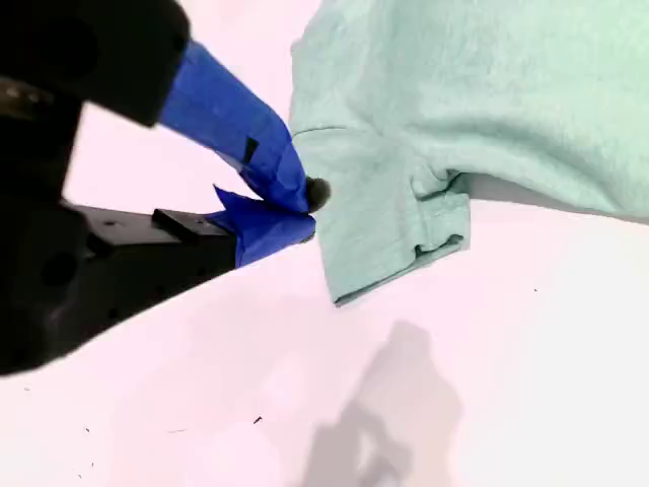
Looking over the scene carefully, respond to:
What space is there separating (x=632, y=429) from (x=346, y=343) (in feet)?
0.314

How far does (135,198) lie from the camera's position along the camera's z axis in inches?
12.04

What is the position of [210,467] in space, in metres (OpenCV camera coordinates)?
(-0.063, 0.117, 0.205)

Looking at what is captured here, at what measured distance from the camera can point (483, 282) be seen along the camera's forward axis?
0.491 feet

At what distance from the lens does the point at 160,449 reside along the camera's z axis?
0.745 ft

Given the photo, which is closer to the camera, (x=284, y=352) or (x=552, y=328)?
(x=552, y=328)

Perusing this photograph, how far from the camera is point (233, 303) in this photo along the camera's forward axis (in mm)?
222

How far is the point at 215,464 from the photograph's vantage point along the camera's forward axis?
20.3 centimetres

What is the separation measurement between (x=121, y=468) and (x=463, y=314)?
214 mm

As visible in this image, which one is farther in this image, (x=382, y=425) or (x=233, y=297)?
(x=233, y=297)

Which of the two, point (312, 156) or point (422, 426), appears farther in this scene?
point (312, 156)

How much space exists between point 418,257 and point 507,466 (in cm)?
7.8

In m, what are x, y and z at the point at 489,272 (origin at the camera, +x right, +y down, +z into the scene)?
(0.049, 0.014, 0.150)

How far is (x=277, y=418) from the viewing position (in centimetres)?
18.9

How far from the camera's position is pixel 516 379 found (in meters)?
0.135

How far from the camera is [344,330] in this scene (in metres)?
0.179

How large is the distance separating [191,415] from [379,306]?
0.122 m

